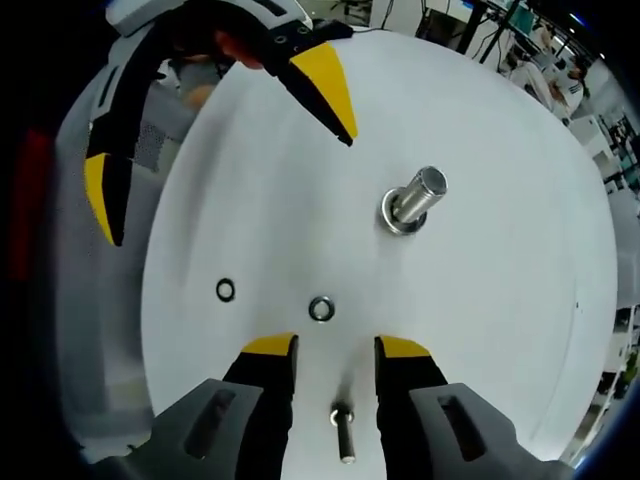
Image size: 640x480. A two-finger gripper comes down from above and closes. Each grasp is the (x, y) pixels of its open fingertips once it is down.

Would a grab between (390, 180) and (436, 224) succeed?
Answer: Yes

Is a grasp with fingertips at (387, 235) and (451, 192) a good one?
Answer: Yes

